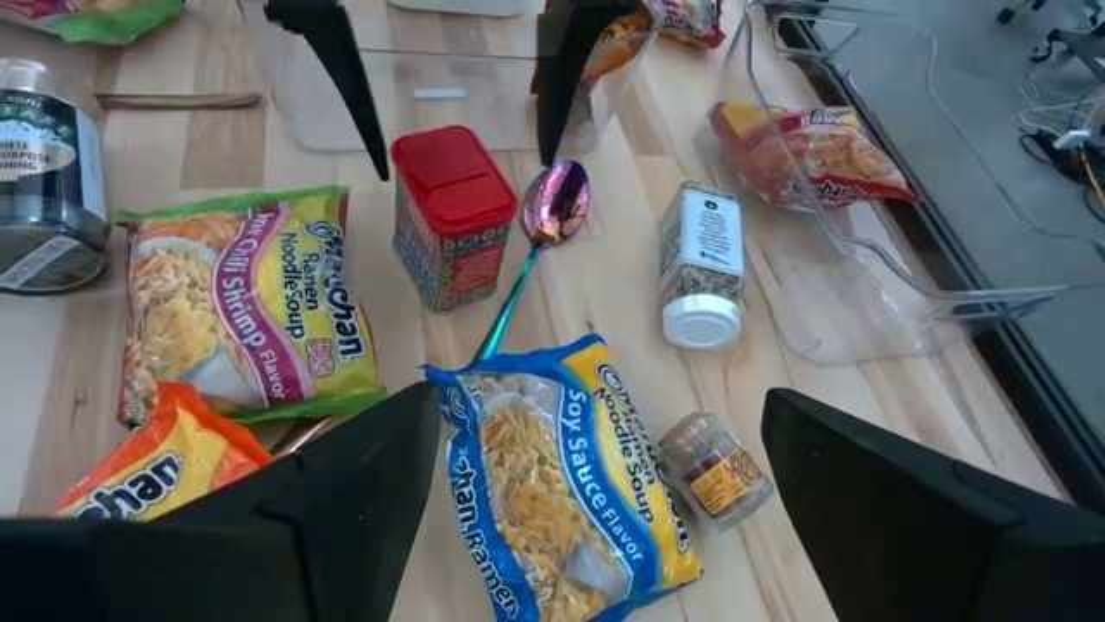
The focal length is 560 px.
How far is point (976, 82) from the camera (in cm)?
259.5
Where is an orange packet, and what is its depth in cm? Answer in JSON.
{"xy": [190, 451], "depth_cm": 22.4}
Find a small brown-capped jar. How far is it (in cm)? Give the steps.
Pixel: (722, 484)
Edges: (677, 426), (747, 513)
Size in pixels = √((747 − 677)² + (513 − 426)²) = 112 px
Actual size ≈ 5.4 cm
Distance from the camera = focal length × actual size ÷ size in pixels = 560 × 5.4 ÷ 112 = 27.0 cm
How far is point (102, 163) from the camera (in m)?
0.301
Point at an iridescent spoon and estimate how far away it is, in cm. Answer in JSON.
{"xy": [558, 196], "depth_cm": 36.9}
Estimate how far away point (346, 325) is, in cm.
28.1
